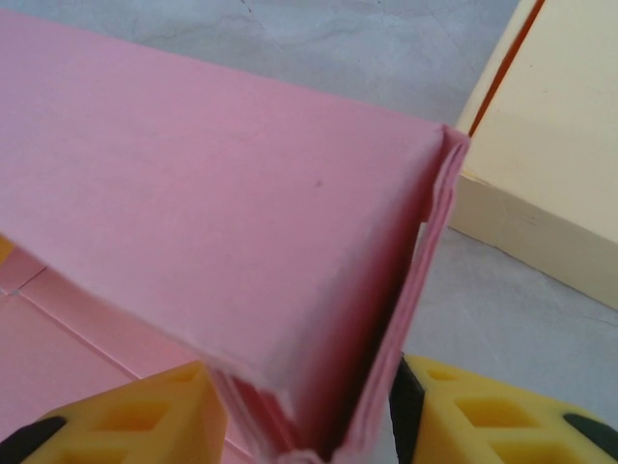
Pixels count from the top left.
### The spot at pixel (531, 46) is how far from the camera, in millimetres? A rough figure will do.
~134mm

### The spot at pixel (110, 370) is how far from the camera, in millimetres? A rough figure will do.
~160mm

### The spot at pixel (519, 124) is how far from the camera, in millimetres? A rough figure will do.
~127mm

